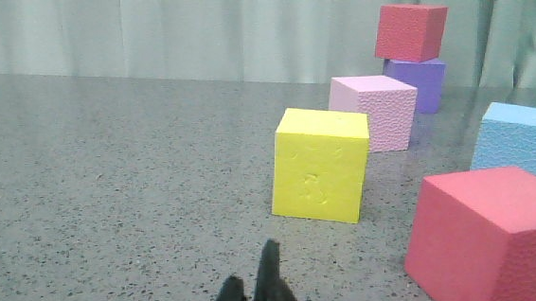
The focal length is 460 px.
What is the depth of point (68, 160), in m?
0.41
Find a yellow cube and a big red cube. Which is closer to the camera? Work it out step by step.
Yellow cube: at (321, 147), depth ≈ 30.0 cm
Big red cube: at (485, 255), depth ≈ 20.7 cm
Comparison: 20.7 < 30.0
Closer: big red cube
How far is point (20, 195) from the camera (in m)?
0.35
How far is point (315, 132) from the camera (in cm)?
29.9
